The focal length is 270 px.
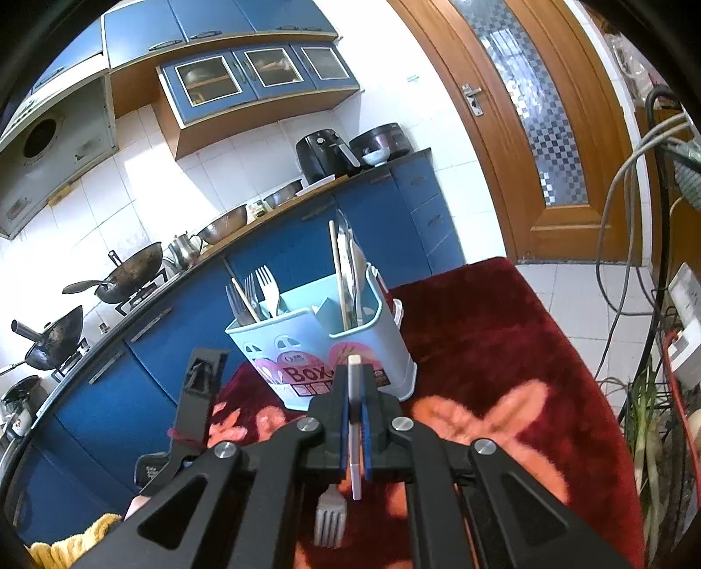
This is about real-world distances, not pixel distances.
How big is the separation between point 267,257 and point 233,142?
883mm

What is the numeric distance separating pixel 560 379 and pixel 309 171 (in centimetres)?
135.7

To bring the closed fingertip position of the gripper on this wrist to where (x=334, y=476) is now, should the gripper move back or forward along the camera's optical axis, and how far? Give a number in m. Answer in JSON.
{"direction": "back", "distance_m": 0.065}

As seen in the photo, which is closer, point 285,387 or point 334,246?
point 334,246

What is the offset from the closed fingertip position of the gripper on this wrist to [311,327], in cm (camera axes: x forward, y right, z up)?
(12.9, -4.0, 1.4)

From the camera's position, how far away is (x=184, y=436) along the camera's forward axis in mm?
144

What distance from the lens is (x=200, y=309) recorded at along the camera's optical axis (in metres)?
0.694

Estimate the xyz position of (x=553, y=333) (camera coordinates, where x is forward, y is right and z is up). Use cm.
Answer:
(24.9, 23.5, -3.5)

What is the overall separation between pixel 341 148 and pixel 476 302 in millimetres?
1081

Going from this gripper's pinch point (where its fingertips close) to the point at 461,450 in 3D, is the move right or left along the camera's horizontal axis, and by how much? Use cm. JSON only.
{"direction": "right", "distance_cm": 3.2}

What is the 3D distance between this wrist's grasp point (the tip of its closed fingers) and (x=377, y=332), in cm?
12.7

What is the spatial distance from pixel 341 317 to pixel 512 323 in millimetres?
219

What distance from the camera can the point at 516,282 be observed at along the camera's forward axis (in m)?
0.365

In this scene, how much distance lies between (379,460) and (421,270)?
134.2 cm

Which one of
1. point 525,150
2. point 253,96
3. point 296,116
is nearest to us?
point 253,96

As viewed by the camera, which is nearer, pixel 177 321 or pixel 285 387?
pixel 285 387

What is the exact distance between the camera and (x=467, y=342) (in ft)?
1.033

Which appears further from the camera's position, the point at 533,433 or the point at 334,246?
the point at 334,246

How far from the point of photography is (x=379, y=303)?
0.878 feet

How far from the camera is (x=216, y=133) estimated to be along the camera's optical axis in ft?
3.280

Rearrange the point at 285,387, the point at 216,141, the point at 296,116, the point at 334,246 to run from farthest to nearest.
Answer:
1. the point at 296,116
2. the point at 216,141
3. the point at 285,387
4. the point at 334,246

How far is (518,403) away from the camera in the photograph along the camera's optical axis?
20.6 cm

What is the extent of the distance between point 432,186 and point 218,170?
1183 millimetres

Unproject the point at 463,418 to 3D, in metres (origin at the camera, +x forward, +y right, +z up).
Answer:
(0.228, 0.108, -0.111)

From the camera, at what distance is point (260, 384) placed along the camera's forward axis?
448 mm

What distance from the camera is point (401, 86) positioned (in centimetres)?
116.2

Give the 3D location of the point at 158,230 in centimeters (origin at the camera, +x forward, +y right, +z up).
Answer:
(98.1, -89.5, 34.0)
